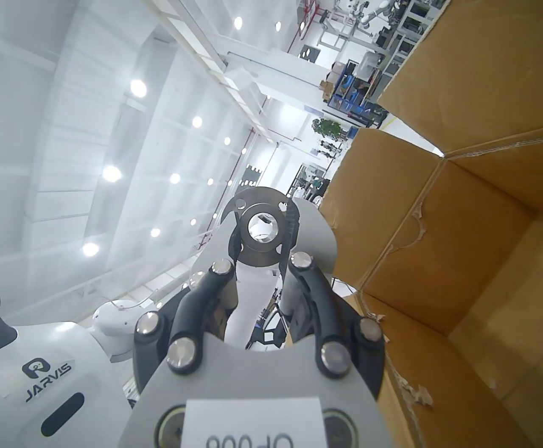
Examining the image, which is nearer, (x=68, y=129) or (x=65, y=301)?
(x=68, y=129)

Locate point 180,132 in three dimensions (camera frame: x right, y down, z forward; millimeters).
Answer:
(-1850, -1894, 4473)

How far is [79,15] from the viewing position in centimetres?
200.3

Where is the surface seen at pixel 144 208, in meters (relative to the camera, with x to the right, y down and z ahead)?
(-2.691, -0.221, 4.563)

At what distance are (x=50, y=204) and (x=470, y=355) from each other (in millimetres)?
4274

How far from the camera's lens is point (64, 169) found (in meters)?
2.754

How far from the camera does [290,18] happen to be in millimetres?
5518

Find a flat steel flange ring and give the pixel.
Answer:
(258, 199)

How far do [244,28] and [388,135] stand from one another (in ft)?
19.501

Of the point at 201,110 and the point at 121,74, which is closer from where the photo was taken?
the point at 121,74

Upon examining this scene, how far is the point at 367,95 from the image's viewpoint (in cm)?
443.4

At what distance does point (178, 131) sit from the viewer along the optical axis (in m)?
4.419

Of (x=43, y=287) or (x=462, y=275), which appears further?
(x=43, y=287)

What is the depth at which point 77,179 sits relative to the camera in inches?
117.69

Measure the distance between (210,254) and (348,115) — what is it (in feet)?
20.494

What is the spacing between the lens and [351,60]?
5.000 meters

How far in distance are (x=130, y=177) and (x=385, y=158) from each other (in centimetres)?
457.4

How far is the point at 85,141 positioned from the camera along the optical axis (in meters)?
2.838
